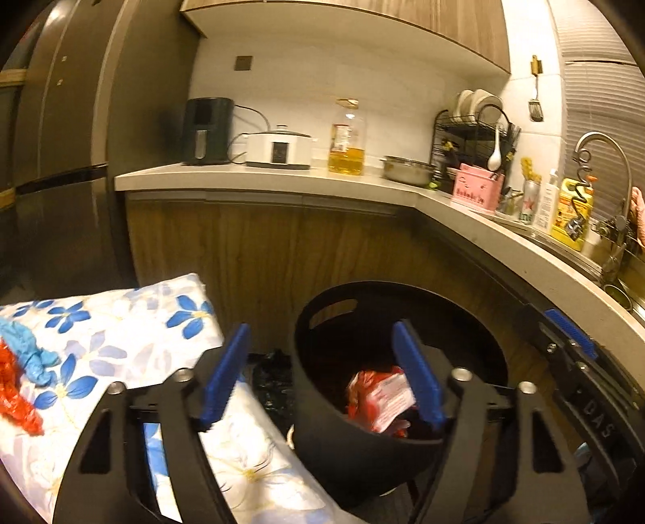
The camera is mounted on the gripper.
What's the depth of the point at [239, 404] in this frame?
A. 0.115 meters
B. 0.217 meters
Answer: B.
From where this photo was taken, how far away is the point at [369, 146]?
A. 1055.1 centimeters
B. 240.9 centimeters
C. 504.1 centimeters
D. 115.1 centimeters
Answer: D.
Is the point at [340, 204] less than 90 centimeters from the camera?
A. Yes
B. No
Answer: A.
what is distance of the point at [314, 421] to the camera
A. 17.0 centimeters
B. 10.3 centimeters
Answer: A.
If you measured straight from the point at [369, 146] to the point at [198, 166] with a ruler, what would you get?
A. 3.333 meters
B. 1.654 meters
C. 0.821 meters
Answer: C.
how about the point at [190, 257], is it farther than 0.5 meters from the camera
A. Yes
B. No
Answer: A.
